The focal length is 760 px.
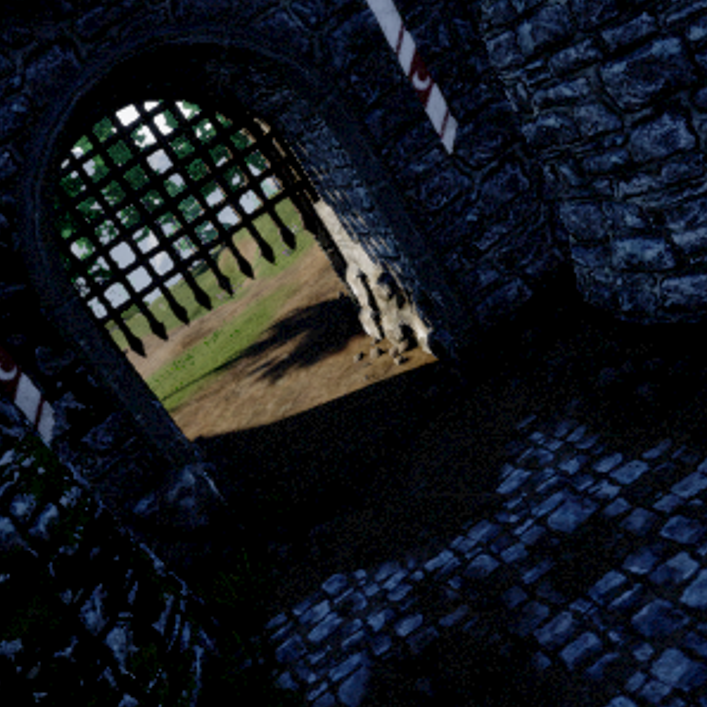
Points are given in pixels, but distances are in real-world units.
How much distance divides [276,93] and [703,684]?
994 centimetres

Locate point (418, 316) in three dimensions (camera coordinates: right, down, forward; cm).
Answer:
(110, -66, 1388)

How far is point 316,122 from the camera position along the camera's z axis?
481 inches

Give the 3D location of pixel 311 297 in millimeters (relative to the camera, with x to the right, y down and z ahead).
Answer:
(-1264, -1571, 21381)

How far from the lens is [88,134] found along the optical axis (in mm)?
12642

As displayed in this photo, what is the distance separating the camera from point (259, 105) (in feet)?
43.8

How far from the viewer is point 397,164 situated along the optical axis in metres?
11.8

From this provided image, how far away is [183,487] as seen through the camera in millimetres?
10977

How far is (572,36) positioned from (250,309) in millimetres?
18816

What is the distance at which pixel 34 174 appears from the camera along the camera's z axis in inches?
378

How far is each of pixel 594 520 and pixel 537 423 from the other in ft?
7.32

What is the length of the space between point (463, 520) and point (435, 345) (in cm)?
472

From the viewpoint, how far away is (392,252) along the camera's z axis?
1326 centimetres

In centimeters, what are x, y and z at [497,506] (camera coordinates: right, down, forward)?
(159, 175, 898)

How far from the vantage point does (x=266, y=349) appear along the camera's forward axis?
1947cm

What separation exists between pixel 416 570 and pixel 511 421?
274cm

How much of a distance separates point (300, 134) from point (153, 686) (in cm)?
921

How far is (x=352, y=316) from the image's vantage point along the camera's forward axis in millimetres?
18158
